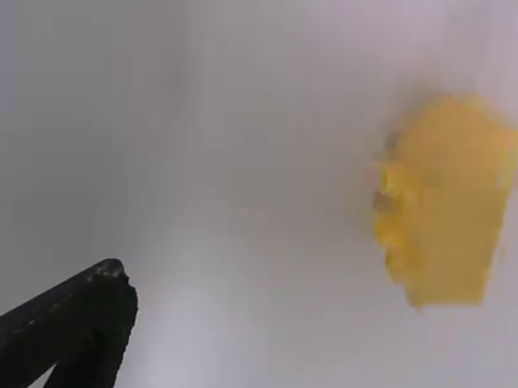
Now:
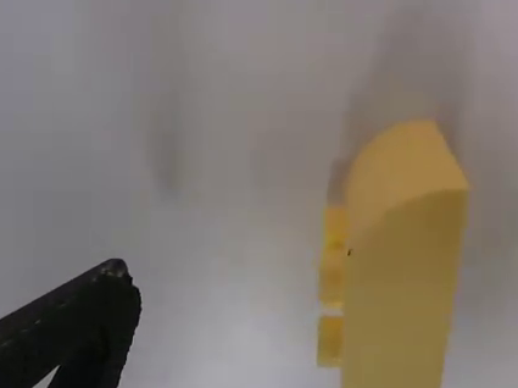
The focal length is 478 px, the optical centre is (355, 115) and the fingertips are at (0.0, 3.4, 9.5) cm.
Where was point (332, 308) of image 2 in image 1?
[394, 243]
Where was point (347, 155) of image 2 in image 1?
[398, 126]
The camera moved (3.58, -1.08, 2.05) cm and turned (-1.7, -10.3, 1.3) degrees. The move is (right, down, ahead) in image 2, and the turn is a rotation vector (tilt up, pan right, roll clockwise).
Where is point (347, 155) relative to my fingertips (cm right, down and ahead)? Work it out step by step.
Same point in image 1: (398, 126)
Lens distortion: small
Without the rotation = (398, 126) rotated by (1.7, 10.3, -1.3) degrees = (487, 110)
Parallax in x = 487 - 347 = 140 px
Pixels from centre = 487 - 355 = 132 px
Depth = (focal length × move right - pixels from centre × move ahead) / parallax = (478 × 3.58 - 132 × 2.05) / 140 = (1711.24 - 270.6) / 140 = 1440.64 / 140 = 10.3 cm
Right of the camera = (x - centre x) × depth / focal length = (347 - 355) × 10.3 / 478 = -0.2 cm
Down from the camera = (y - centre y) × depth / focal length = (155 - 115) × 10.3 / 478 = 0.9 cm
Offset = (right, down, depth) - fingertips = (-0.2, 0.9, 10.3) - (0.0, 3.4, 9.5) = (-0.2, -2.5, 0.8) cm
Between the fingers? no
